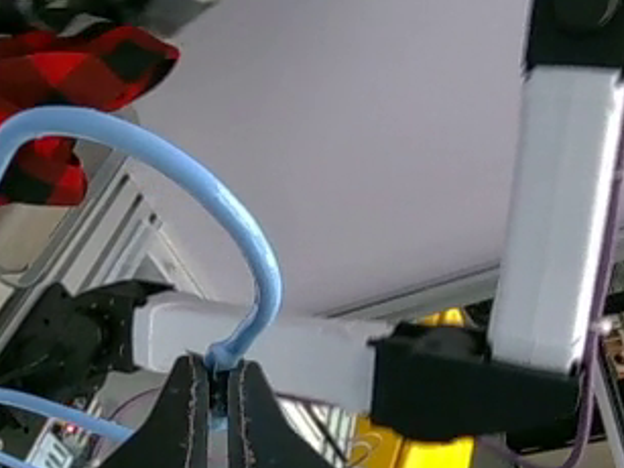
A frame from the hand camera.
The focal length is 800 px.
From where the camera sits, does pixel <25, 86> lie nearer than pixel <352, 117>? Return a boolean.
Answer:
True
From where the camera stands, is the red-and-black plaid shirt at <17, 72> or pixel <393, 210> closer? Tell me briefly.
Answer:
The nearer one is the red-and-black plaid shirt at <17, 72>.
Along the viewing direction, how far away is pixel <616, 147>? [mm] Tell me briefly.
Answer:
Somewhere near 480 mm.
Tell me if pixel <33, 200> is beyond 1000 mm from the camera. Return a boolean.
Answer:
False
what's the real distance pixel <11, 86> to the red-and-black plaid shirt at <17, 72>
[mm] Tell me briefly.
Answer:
Approximately 11 mm.
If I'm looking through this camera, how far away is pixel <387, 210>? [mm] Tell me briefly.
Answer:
Around 896 mm.
